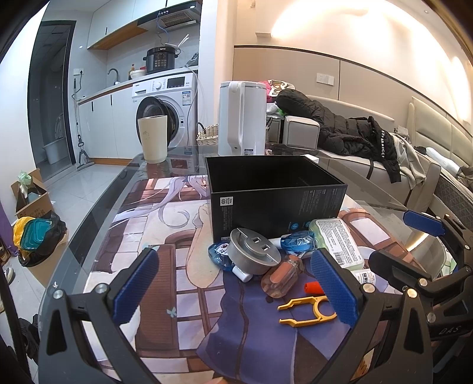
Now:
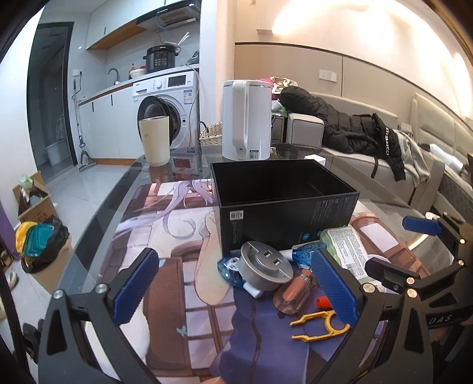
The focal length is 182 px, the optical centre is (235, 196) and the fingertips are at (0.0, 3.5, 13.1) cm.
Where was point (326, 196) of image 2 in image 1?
[313, 187]
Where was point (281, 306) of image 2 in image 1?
[269, 290]
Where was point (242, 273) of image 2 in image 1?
[232, 257]
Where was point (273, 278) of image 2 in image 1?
[261, 261]
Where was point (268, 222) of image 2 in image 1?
[257, 209]
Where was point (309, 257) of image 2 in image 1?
[297, 245]
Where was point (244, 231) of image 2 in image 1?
[234, 218]
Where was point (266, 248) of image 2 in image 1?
[255, 235]
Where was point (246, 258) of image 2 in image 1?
[235, 242]
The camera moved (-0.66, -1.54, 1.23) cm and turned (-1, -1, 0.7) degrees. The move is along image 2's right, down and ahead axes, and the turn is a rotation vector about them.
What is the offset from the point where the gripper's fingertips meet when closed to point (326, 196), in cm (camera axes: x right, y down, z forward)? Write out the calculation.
In image 1: (313, 187)
Lens distortion: too large to triangulate
Depth ≈ 17.9 cm
Right of the camera ≈ 9.8 cm
Down from the camera ≈ 0.0 cm
Offset = (right, down, depth) - fingertips = (9.8, 0.0, 17.9) - (0.0, 3.5, 13.1) = (9.8, -3.5, 4.8) cm
Between the fingers? no
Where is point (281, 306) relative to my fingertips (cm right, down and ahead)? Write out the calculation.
In image 1: (269, 290)
Lens distortion: too large to triangulate
Depth ≈ 13.5 cm
Right of the camera ≈ 4.1 cm
Down from the camera ≈ 9.6 cm
Offset = (right, down, depth) - fingertips = (4.1, 9.6, 13.5) - (0.0, 3.5, 13.1) = (4.1, 6.1, 0.4) cm
Between the fingers? no
